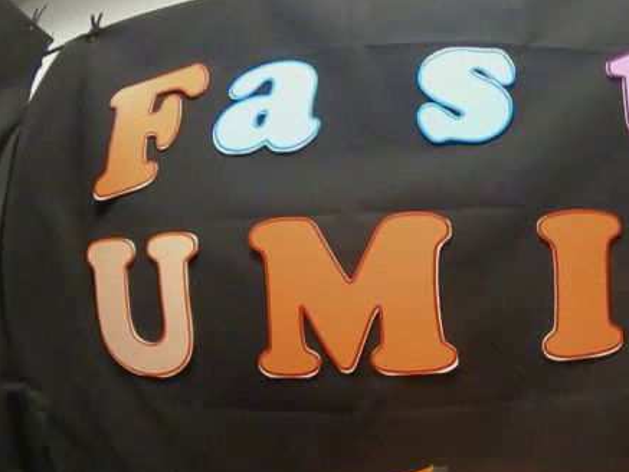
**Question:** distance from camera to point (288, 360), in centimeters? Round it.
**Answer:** 87 cm

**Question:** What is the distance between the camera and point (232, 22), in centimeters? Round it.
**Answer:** 114 cm

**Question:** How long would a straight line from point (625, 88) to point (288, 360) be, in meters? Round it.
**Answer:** 0.93 m

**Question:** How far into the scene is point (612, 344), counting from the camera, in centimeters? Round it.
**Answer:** 71 cm

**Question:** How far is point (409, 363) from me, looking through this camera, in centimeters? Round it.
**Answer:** 80 cm

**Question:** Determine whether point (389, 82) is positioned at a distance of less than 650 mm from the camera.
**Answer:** No

